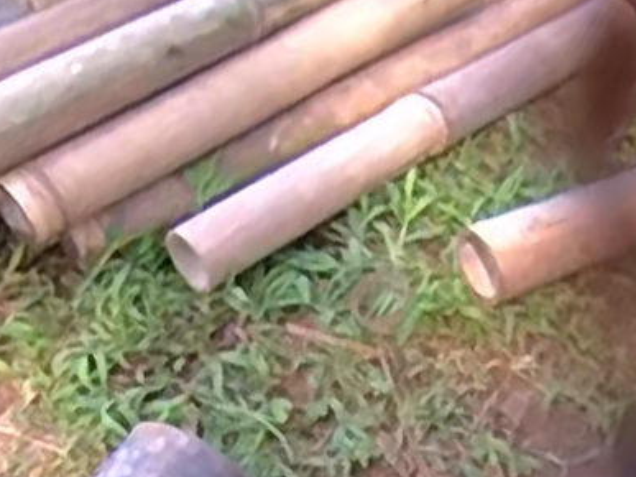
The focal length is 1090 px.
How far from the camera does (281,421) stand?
35.74 inches

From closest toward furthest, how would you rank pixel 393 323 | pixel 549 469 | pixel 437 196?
pixel 549 469
pixel 393 323
pixel 437 196

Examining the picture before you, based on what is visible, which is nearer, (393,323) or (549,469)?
(549,469)

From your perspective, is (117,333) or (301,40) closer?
(117,333)

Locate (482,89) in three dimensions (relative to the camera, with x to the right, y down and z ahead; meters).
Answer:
(0.169, -0.153, 1.119)

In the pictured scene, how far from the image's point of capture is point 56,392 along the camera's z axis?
90.8cm

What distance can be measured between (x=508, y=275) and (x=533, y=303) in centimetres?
4.1

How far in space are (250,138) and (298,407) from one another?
0.282m

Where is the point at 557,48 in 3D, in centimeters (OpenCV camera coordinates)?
(26.5, -21.0, 119.9)

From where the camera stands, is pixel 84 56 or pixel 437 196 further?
pixel 437 196

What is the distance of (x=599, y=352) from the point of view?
96.8cm

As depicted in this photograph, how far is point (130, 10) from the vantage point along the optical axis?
1084mm

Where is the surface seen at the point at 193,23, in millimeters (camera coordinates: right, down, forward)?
(-115, -198, 1010)

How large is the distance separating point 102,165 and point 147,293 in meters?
0.121

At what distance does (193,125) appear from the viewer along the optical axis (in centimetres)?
101.7

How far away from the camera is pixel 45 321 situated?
96.5 cm

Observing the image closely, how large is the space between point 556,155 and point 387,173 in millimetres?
226

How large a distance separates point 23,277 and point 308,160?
0.930ft

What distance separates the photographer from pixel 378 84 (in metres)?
1.158

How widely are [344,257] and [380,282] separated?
0.151 feet

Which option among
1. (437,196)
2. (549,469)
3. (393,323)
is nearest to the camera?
(549,469)

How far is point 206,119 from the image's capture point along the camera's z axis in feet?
3.346

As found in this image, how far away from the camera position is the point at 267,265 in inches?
40.00
